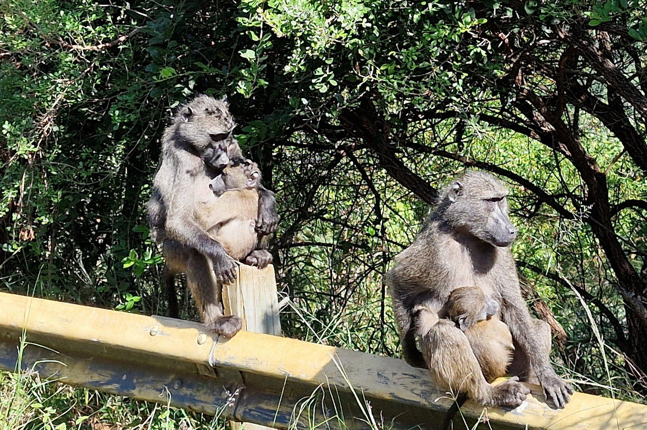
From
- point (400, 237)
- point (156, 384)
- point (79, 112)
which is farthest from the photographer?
point (400, 237)

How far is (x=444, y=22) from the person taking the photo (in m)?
6.93

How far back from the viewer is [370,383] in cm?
536

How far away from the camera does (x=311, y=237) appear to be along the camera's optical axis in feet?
34.8

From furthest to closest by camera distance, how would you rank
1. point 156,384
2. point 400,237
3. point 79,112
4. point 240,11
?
1. point 400,237
2. point 79,112
3. point 240,11
4. point 156,384

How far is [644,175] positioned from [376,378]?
3.55 metres

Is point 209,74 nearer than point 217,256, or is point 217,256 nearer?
point 217,256

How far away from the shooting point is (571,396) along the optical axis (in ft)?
16.3

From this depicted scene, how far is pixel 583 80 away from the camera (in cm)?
890

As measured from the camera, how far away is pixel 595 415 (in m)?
4.66

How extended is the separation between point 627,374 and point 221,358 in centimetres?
286

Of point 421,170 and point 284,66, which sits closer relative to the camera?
point 284,66

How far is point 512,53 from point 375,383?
3015 mm

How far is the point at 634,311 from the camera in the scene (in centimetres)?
811

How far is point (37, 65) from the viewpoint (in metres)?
8.51

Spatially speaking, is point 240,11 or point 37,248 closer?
point 240,11

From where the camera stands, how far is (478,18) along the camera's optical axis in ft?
23.2

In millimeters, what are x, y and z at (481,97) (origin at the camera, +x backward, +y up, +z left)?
(-8531, 695, -935)

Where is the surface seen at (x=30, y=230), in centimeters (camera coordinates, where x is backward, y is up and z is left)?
(-907, -10, 185)

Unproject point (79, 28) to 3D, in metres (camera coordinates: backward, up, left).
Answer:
(-8.02, 1.04, 1.36)

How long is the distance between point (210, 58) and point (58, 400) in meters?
2.08

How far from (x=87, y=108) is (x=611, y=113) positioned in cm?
312

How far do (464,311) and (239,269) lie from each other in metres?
1.54
